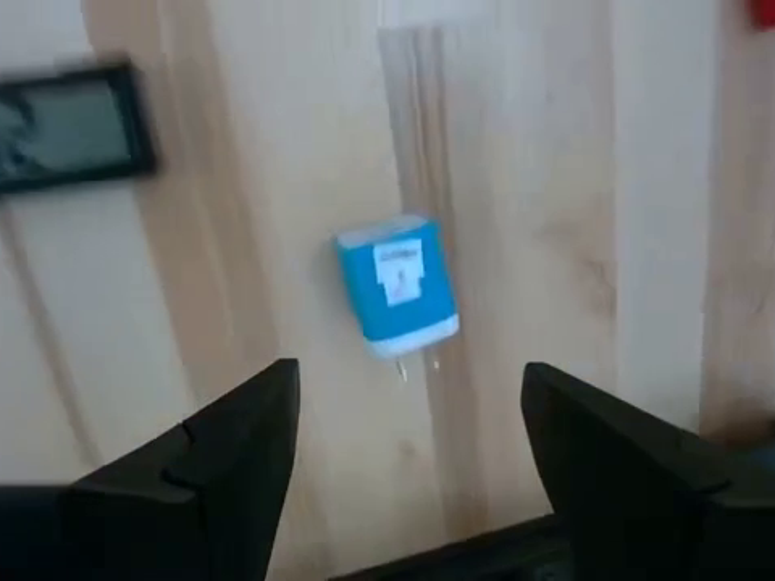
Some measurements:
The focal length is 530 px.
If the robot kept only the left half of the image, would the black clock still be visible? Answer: Yes.
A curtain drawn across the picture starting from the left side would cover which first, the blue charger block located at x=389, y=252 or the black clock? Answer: The black clock.
